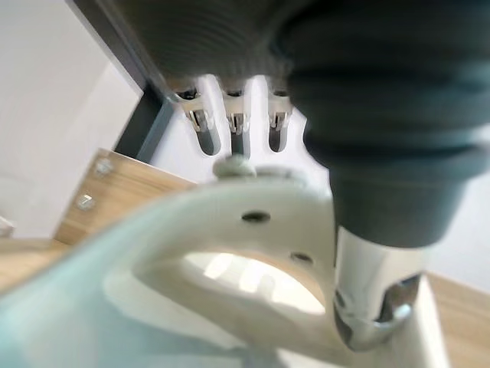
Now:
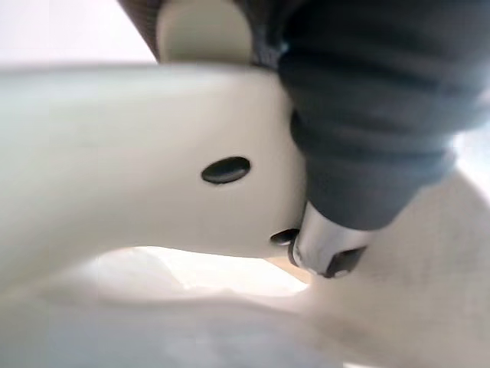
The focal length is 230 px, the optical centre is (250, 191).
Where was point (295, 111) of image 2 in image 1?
on the gripper
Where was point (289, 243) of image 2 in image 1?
on the gripper
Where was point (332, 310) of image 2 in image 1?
out of view
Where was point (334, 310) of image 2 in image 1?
out of view
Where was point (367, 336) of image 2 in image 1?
out of view
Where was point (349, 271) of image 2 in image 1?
on the gripper
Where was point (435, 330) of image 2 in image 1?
out of view
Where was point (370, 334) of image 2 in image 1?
out of view
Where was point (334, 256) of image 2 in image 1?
on the gripper
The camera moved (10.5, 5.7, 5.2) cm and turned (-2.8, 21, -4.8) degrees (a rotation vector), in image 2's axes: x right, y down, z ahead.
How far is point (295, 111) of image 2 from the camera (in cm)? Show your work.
In image 1: it moves with the camera, so can't triangulate
Estimated depth ~ 5.2 cm
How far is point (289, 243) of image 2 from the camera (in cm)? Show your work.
In image 1: it moves with the camera, so can't triangulate
Estimated depth ~ 9.0 cm
